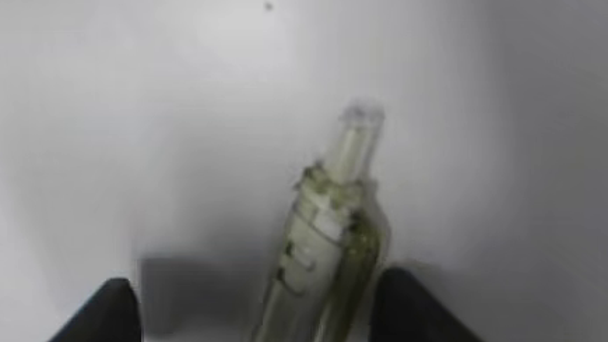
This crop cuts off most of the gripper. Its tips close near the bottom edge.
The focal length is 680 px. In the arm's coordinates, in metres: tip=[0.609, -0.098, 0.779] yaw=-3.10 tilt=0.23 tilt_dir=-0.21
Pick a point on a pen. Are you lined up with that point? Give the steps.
Pen: at (308, 299)
Where the gripper would land: (259, 331)
Gap right in the picture ≈ 0.009 m
Gap up in the picture ≈ 0.011 m
Picture right, in the arm's axes = (cos(yaw), sin(yaw)) = (cos(-3.10), sin(-3.10)) = (-0.999, -0.042)
Picture up, in the arm's axes = (-sin(yaw), cos(yaw)) = (0.042, -0.999)
Move = gap right · picture right + gap up · picture up = 0.009 · (-0.999, -0.042) + 0.011 · (0.042, -0.999) = (-0.009, -0.011) m
Target = tip + move = (0.609, -0.098) + (-0.009, -0.011) = (0.600, -0.109) m
Distance to move = √((-0.009)² + (-0.011)²) = 0.014 m
Lined up (within 0.02 m)? 0.014 < 0.02, so yes
